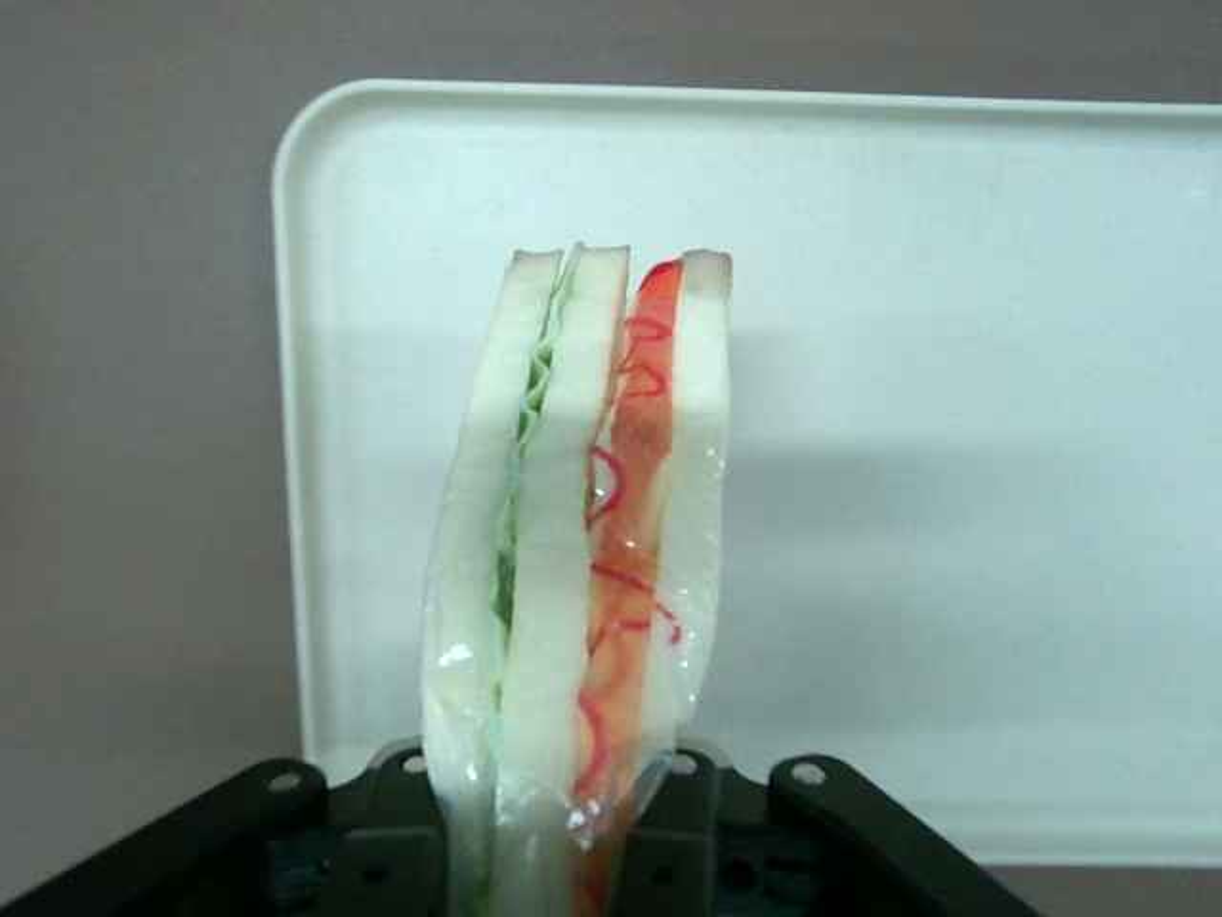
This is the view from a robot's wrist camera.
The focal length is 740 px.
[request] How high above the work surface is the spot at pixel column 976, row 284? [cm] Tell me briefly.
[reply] It's 0.0 centimeters up.
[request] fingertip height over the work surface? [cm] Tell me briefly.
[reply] The drop is 10.3 centimeters.
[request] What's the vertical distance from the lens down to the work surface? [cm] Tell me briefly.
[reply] It's 25.6 centimeters up.
